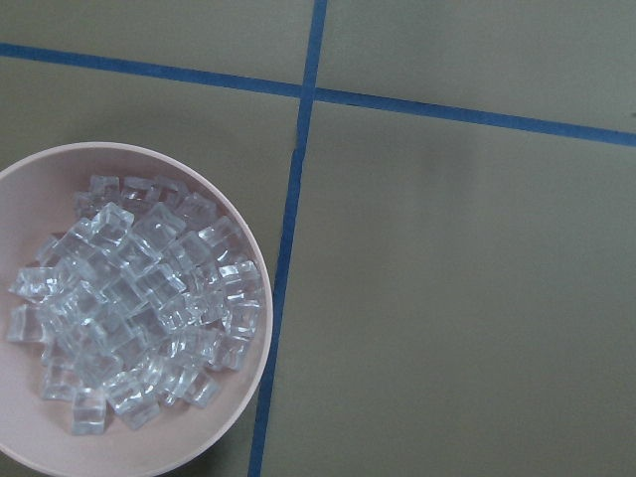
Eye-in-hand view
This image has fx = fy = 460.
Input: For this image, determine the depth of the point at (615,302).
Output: Maybe 370 mm.
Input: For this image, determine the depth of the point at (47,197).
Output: Maybe 306 mm.
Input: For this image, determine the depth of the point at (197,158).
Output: Maybe 362 mm.
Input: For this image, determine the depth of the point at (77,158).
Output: Maybe 279 mm.
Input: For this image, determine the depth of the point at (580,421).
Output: Maybe 372 mm.
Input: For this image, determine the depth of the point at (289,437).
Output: Maybe 369 mm.
